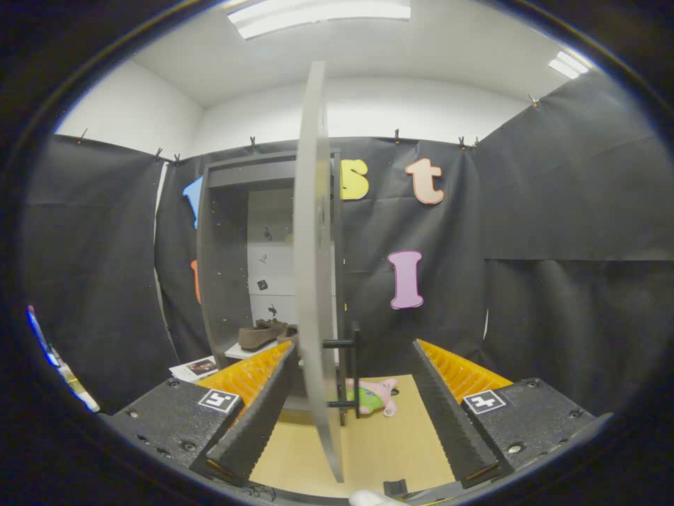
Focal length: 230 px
In three-dimensional space, how far apart are the pink toy at x=377, y=396 and the brown shoe at x=262, y=334?
It's about 490 millimeters.
Can you see whether pixel x=271, y=102 or the shoe cabinet at x=222, y=260 is farther from the camera?
Pixel x=271, y=102 is the farther one.
depth from camera for the brown shoe at x=262, y=334
The depth is 665 millimeters.
What's the distance to the pink toy at x=377, y=396 from the camera position?
Looks like 665 millimeters.
depth of pixel x=392, y=239
The depth is 1059 millimeters.
I'd like the distance from the camera to pixel x=349, y=98.
It's 1191 millimeters away.
camera to pixel x=425, y=299 distance pls
1016 millimeters.
Estimate how far from the lens pixel x=363, y=107 is.
1169 millimeters, roughly.
